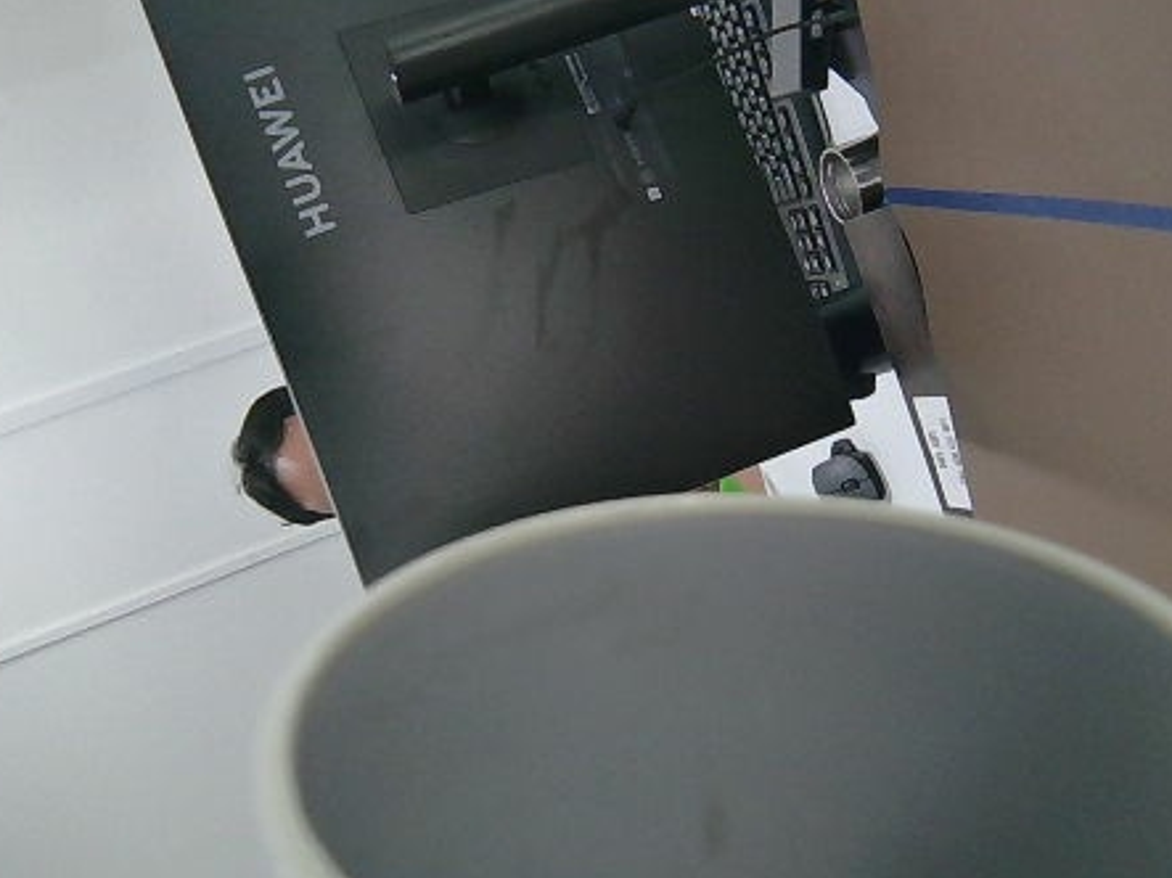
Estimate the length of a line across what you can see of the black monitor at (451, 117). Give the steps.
Real size ≈ 31.2 cm
Endpoints: (219, 207), (693, 24)
Apparent size = √((693 − 219)² + (207 − 24)²) = 508 px
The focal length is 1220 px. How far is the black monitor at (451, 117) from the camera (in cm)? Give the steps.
Depth = focal length × real size ÷ apparent size = 1220 × 31.2 ÷ 508 = 74.9 cm
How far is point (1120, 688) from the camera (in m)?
0.13
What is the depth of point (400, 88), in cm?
65.7
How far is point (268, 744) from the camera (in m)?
0.11
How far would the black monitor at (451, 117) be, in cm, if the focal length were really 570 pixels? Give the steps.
Depth = focal length × real size ÷ apparent size = 570 × 31.2 ÷ 508 = 35.0 cm
